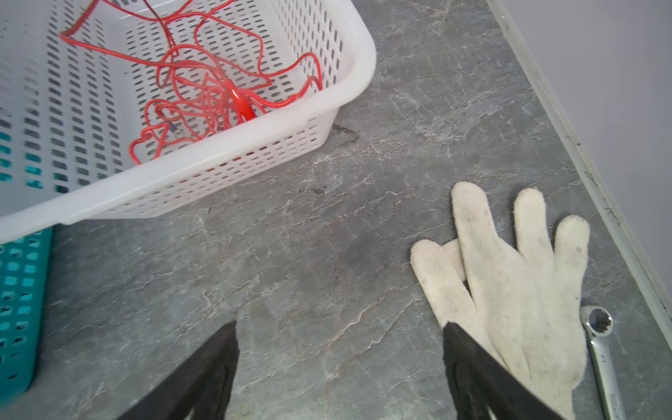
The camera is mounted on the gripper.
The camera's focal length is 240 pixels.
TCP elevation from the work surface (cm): 11
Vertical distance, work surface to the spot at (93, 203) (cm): 10
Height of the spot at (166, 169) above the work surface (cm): 10
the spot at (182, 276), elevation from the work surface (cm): 0
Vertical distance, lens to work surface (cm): 22
